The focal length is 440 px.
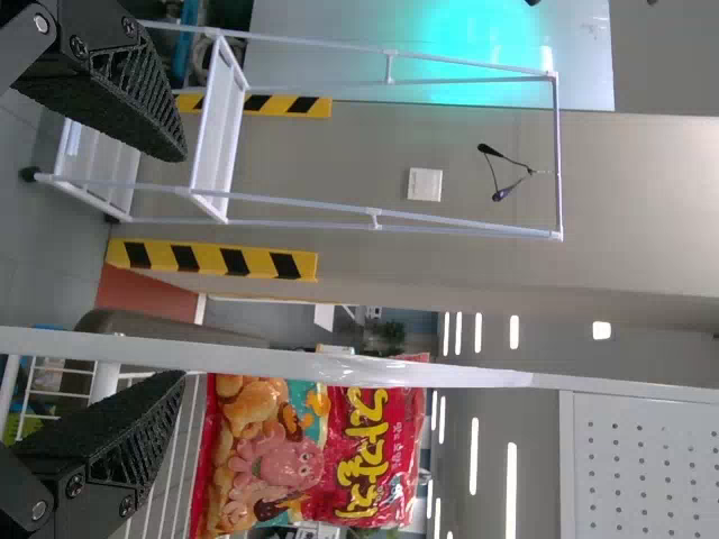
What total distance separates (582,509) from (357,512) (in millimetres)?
229

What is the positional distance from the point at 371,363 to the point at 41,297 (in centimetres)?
146.5

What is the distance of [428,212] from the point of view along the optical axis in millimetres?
1578

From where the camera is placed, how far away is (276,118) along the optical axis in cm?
171.2

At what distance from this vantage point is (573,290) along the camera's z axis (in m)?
1.510

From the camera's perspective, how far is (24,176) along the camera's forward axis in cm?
122.8

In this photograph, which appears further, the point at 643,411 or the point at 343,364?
the point at 643,411

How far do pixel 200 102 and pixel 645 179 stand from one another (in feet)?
5.462

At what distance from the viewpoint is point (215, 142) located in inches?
56.73

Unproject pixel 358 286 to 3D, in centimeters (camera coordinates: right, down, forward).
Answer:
(0.1, 8.4, 169.9)

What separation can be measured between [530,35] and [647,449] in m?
1.772

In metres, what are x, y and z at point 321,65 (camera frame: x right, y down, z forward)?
(-0.150, -0.816, 1.796)

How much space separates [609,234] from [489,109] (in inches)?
24.66

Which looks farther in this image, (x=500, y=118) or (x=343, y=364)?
(x=500, y=118)

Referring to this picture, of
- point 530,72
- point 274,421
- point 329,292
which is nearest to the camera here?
point 274,421

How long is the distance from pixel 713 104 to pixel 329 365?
125.05 inches

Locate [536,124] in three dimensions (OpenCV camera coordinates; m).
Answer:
(0.658, -0.524, 1.626)

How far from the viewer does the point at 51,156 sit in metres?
1.318

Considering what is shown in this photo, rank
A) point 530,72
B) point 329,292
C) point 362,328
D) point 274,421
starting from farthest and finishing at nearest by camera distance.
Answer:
point 362,328, point 329,292, point 530,72, point 274,421

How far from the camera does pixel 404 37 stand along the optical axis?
1813 millimetres

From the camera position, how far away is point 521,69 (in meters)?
1.461

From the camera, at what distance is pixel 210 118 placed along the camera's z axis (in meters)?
1.390
